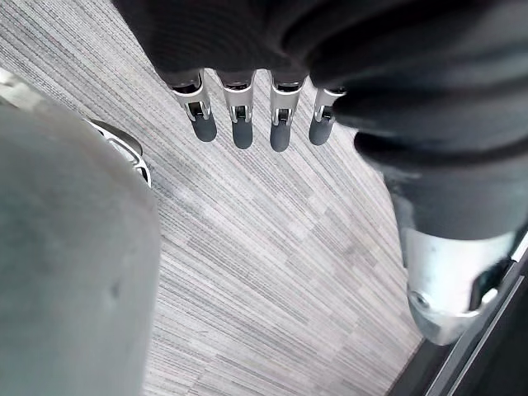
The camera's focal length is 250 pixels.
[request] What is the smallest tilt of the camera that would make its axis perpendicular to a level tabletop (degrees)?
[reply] 25
